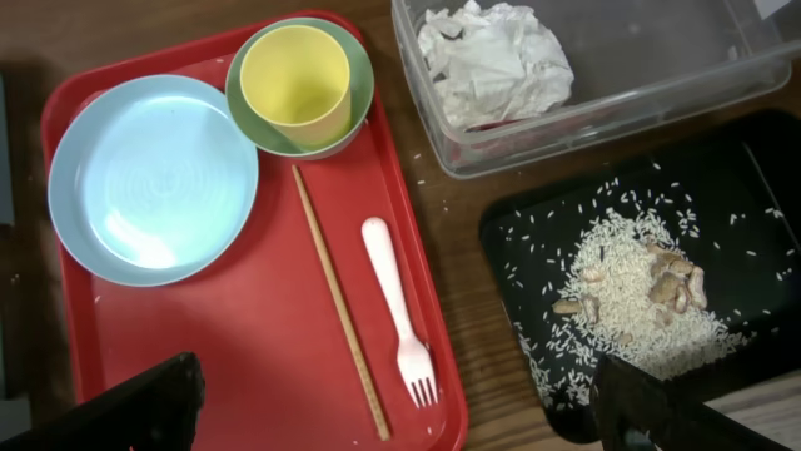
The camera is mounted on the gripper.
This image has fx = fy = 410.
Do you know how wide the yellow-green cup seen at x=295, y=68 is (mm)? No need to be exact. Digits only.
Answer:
73
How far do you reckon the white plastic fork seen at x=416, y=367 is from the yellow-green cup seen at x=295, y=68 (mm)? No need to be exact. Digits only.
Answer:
244
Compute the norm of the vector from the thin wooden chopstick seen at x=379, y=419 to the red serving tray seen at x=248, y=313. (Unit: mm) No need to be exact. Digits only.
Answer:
138
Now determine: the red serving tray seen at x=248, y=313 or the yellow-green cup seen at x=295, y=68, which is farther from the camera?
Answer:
red serving tray
